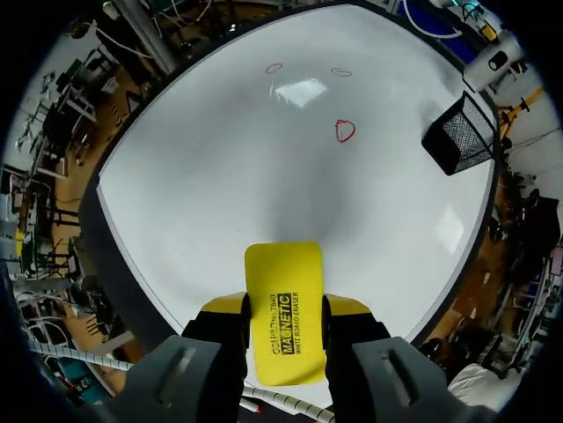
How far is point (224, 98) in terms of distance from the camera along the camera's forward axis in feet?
0.733

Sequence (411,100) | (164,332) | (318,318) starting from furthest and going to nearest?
1. (411,100)
2. (164,332)
3. (318,318)

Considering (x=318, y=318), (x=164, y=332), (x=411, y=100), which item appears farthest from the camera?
(x=411, y=100)

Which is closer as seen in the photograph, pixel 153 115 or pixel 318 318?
pixel 318 318

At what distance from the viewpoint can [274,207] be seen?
0.204m

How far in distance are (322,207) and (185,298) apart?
0.205 m

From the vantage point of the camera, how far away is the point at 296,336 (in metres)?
0.092

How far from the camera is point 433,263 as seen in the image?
0.610 ft

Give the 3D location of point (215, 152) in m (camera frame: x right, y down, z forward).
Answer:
(-0.089, -0.079, 0.214)

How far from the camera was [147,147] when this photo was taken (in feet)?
0.730

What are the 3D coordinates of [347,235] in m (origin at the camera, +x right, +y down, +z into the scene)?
(0.068, 0.022, 0.197)

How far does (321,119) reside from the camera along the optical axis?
21.3cm

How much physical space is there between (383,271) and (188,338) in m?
0.205

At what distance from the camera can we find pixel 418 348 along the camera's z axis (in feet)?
0.566

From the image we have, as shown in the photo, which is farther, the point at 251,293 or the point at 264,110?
the point at 264,110

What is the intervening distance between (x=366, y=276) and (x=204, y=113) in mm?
305

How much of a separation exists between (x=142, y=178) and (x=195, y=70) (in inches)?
8.75

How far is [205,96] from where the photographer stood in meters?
0.226

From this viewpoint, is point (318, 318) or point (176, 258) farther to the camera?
point (176, 258)

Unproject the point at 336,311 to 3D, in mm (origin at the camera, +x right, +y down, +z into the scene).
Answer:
(25, 47, 80)

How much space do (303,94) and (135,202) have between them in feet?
0.956

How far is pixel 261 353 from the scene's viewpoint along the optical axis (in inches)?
3.46

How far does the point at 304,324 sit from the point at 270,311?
0.071 feet
